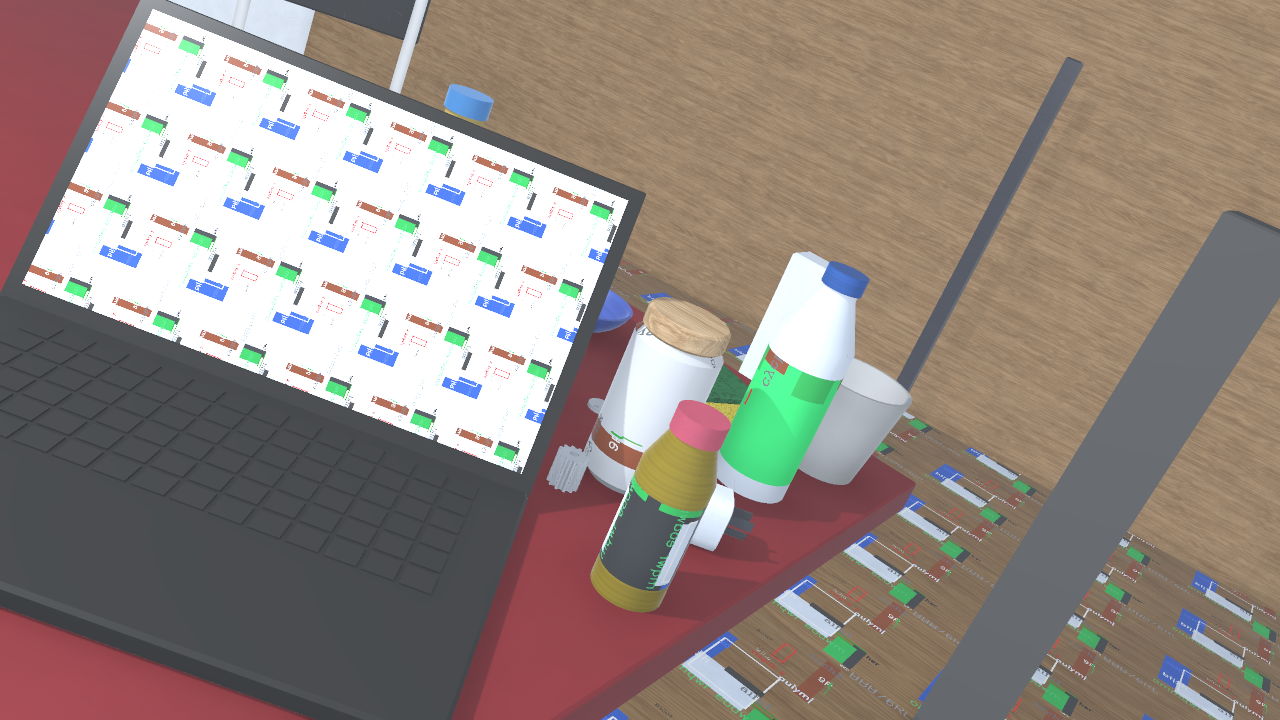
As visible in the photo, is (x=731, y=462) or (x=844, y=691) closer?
(x=731, y=462)

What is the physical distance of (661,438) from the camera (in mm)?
568

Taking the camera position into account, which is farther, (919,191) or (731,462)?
(919,191)

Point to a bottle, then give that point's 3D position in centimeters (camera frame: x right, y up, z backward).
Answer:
(661, 509), at (1.1, -7.8, -56.0)

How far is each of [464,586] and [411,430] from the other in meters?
0.129

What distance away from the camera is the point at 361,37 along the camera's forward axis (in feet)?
13.803

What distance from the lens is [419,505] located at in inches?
22.60

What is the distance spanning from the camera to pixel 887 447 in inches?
125.64

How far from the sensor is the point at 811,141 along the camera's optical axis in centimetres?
352.5

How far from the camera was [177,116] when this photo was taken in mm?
629

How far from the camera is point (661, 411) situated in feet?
2.195

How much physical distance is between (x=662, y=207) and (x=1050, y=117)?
1383 mm

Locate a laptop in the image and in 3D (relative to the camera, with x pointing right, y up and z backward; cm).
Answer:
(288,371), at (-20.4, -0.7, -62.0)

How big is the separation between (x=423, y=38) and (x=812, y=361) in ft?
12.154

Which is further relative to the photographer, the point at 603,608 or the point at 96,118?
the point at 96,118

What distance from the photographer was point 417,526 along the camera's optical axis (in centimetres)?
55.6

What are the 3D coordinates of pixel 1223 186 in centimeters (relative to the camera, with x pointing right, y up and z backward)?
(166.3, 49.4, -304.6)

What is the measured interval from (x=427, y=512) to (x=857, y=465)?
0.390m

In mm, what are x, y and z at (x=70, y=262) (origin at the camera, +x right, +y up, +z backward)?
(-326, 56, -612)
